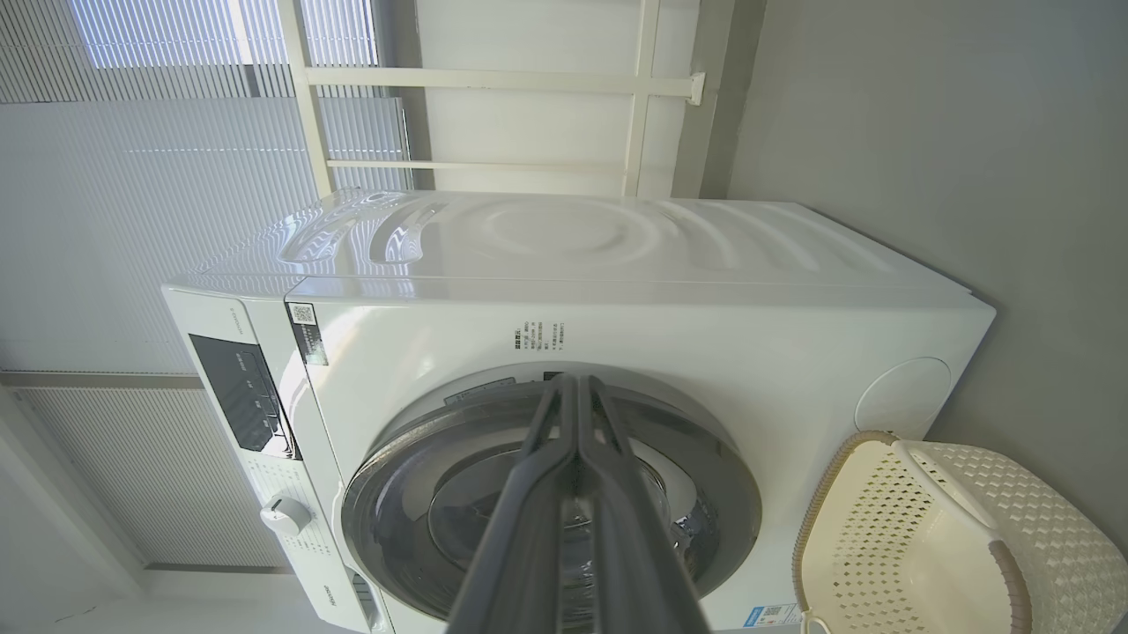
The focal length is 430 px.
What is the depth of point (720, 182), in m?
1.108
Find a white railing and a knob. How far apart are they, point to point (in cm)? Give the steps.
White railing: pixel (644, 86), depth ~ 103.5 cm
Knob: pixel (284, 513), depth ~ 48.0 cm
Offset in the image plane ~ 93.2 cm
Depth offset = 103.5 - 48.0 = 55.5 cm
Straight-line distance = sqrt(offset in the image plane**2 + depth offset**2) = sqrt(93.2**2 + 55.5**2) = 108.5 cm
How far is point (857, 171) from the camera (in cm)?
65.1
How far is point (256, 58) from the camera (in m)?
1.046
